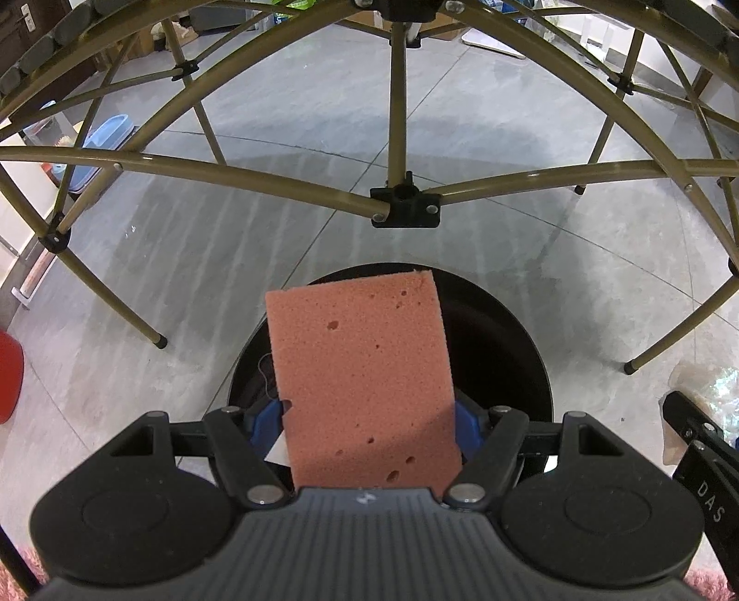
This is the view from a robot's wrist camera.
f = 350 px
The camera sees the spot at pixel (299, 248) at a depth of 618 millimeters.
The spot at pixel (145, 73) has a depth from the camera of 1374 millimeters.
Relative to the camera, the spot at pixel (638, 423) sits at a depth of 427 millimeters.
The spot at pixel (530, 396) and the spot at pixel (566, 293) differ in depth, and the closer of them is the spot at pixel (530, 396).
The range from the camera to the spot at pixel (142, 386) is 505 millimeters.
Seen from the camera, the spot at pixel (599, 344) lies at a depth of 498 millimeters.
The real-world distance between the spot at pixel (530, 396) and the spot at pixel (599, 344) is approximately 394 millimeters.
